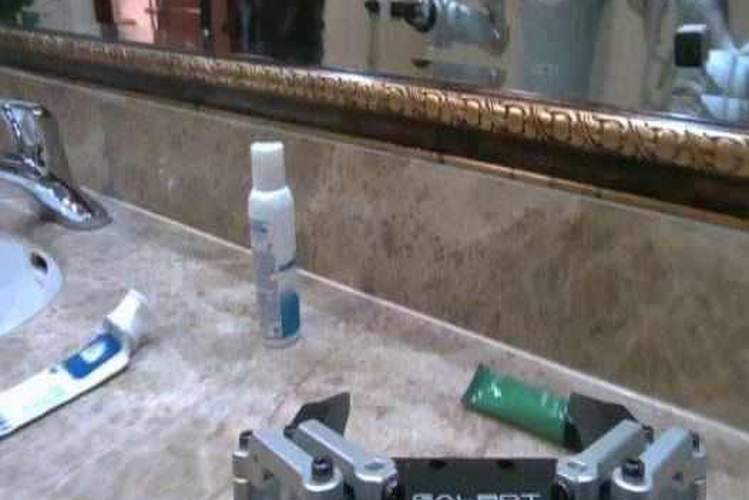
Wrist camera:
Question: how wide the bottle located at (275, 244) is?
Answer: 3.7 centimetres

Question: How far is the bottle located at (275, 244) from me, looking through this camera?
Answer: 40.5 centimetres

